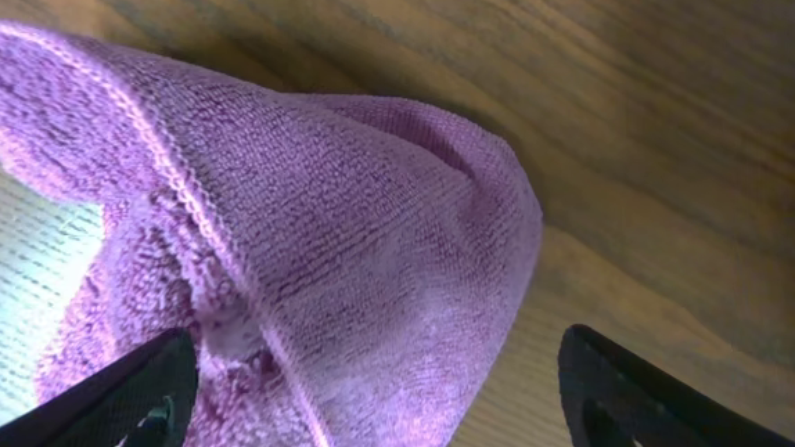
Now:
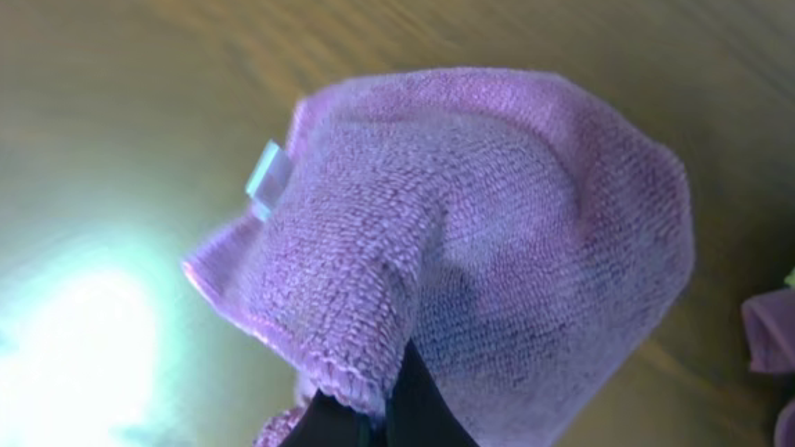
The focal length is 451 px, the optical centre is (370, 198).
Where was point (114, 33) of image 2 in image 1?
out of view
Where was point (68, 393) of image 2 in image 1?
out of view
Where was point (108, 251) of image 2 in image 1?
out of view
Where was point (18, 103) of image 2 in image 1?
out of view
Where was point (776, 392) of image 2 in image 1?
out of view
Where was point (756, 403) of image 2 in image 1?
out of view
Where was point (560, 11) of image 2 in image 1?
out of view
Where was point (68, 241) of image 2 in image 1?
out of view
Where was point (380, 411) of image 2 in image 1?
on the gripper
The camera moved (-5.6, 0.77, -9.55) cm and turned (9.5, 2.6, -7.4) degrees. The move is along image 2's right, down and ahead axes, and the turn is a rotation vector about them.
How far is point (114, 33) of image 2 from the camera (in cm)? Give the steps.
Match in image 1: out of view, so can't triangulate
Depth by eye: about 25.3 cm
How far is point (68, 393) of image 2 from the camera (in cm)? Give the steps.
Match in image 1: out of view, so can't triangulate
Depth by eye: about 23.5 cm
